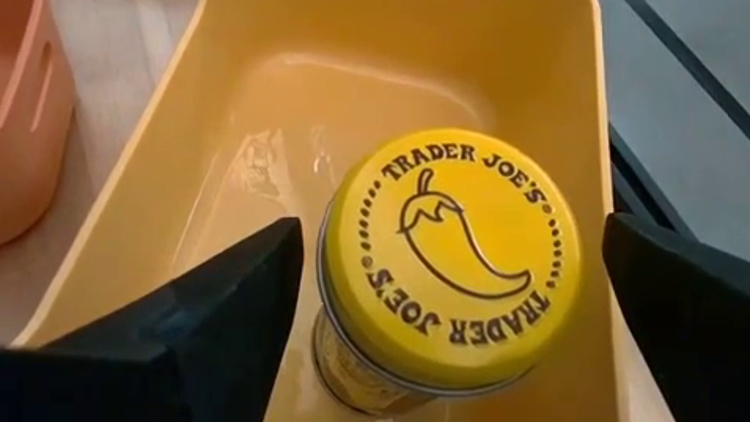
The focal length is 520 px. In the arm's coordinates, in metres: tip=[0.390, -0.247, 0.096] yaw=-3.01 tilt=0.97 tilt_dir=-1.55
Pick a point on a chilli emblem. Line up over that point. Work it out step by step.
Chilli emblem: at (452, 260)
Where the gripper would land: (448, 246)
Error right in the image ≈ -0.003 m
Error up in the image ≈ -0.010 m
Image right, in the arm's axes = (cos(yaw), sin(yaw)) = (cos(-3.01), sin(-3.01)) = (-0.991, -0.131)
Image up, in the arm's axes = (-sin(yaw), cos(yaw)) = (0.131, -0.991)
Move = error right × image right + error up × image up = -0.003 × (-0.991, -0.131) + (-0.010) × (0.131, -0.991) = (0.002, 0.010) m
Target = tip + move = (0.390, -0.247) + (0.002, 0.010) = (0.392, -0.237) m
Length of the move = √(0.002² + 0.010²) = 0.010 m
Lined up before the move (within 0.02 m)? 0.010 < 0.02, so yes
